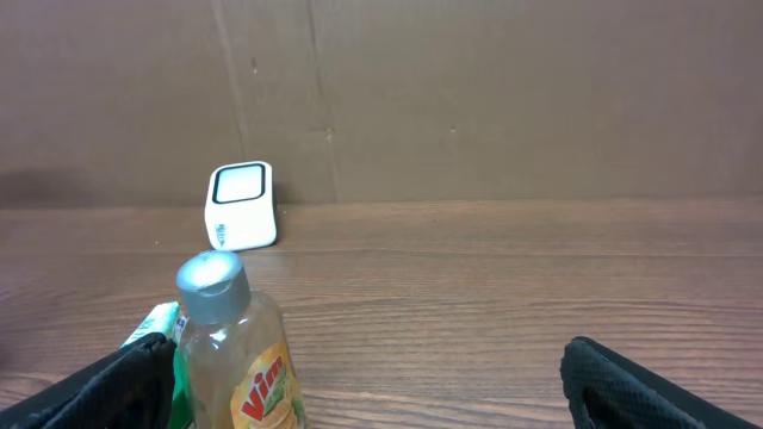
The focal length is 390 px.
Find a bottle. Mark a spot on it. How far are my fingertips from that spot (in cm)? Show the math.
Where the fingertips would meet: pixel (377, 354), depth ≈ 9.5 cm
Bottle: pixel (234, 347), depth ≈ 18.8 cm
Forward = object depth - fingertip depth = 18.8 - 9.5 = 9.3 cm
Right of the fingertips ≈ -7.0 cm
Down from the fingertips ≈ 3.1 cm
Total distance = √(forward² + right² + down²) = √(9.3² + (-7.0)² + 3.1²) = 12.0 cm
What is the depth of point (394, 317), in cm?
38.5
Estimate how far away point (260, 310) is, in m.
0.199
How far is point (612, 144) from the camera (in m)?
0.556
